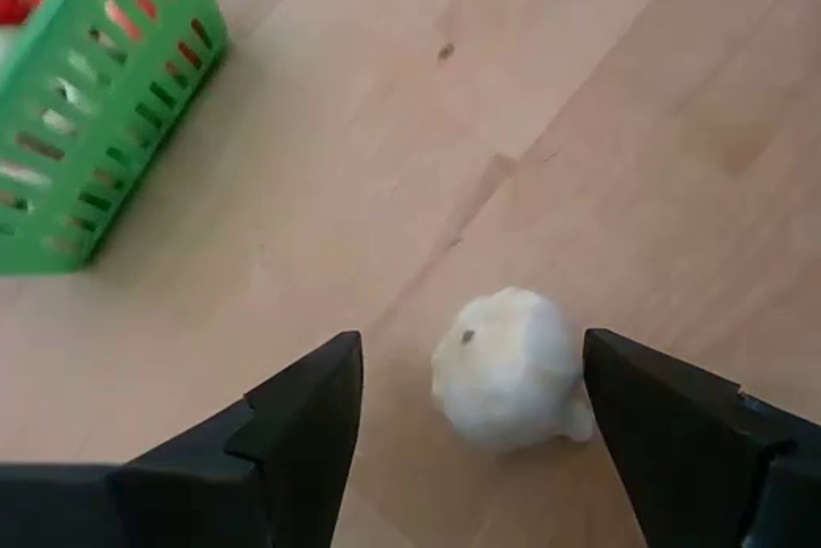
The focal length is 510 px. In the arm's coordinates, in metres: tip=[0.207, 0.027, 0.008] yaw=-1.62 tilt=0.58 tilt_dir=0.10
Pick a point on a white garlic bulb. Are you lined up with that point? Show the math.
White garlic bulb: at (509, 367)
Where the gripper would land: (469, 358)
Error right in the image ≈ 0.008 m
Error up in the image ≈ -0.002 m
Image right, in the arm's axes = (cos(yaw), sin(yaw)) = (cos(-1.62), sin(-1.62)) = (-0.049, -0.999)
Image up, in the arm's axes = (-sin(yaw), cos(yaw)) = (0.999, -0.049)
Move = error right × image right + error up × image up = 0.008 × (-0.049, -0.999) + (-0.002) × (0.999, -0.049) = (-0.002, -0.008) m
New position = tip + move = (0.207, 0.027) + (-0.002, -0.008) = (0.205, 0.019) m
Length of the move = √((-0.002)² + (-0.008)²) = 0.008 m
Lined up (within 0.02 m)? 0.008 < 0.02, so yes
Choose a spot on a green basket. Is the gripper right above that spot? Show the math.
Green basket: at (63, 130)
Where the gripper would land: (469, 358)
Error right in the image ≈ -0.095 m
Error up in the image ≈ 0.055 m
Image right, in the arm's axes = (cos(yaw), sin(yaw)) = (cos(-1.62), sin(-1.62)) = (-0.049, -0.999)
Image up, in the arm's axes = (-sin(yaw), cos(yaw)) = (0.999, -0.049)
Move = error right × image right + error up × image up = -0.095 × (-0.049, -0.999) + 0.055 × (0.999, -0.049) = (0.060, 0.092) m
New position = tip + move = (0.207, 0.027) + (0.060, 0.092) = (0.267, 0.119) m
Length of the move = √(0.060² + 0.092²) = 0.110 m
Lined up (within 0.02 m)? 0.110 ≥ 0.02, so no
